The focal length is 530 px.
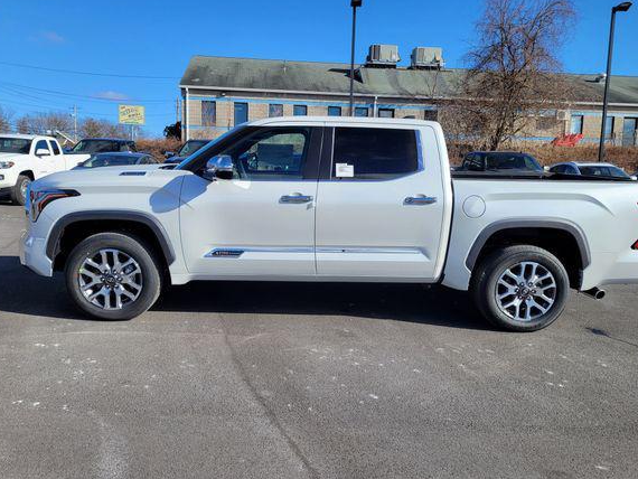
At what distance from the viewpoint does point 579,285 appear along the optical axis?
4962 millimetres

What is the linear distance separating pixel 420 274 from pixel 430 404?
61.8 inches

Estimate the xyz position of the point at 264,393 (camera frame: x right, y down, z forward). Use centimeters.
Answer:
(-37, 104, 357)

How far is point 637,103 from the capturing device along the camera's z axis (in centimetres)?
4265

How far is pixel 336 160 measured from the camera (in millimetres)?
4769

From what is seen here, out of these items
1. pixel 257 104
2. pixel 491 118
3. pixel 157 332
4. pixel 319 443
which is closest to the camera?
pixel 319 443

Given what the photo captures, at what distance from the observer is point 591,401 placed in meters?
3.64

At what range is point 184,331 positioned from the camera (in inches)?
184

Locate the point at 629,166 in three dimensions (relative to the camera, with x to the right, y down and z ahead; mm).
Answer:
(20245, -4784, 34883)

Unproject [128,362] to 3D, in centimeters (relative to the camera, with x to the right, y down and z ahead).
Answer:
(-145, 93, 399)

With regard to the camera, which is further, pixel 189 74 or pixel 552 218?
pixel 189 74

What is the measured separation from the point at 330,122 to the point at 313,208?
842 millimetres

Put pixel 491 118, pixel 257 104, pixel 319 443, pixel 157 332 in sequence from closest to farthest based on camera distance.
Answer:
pixel 319 443, pixel 157 332, pixel 491 118, pixel 257 104

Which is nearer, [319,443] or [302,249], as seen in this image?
[319,443]

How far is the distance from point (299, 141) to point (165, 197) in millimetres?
1314

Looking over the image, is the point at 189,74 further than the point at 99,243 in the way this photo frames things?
Yes

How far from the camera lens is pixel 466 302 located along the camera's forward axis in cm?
601

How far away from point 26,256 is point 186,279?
1.51 meters

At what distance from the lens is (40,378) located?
367cm

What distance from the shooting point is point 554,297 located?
4893 mm

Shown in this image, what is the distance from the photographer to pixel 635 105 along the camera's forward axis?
42582mm

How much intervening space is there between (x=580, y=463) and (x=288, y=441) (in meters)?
1.60

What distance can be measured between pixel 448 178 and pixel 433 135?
0.43m
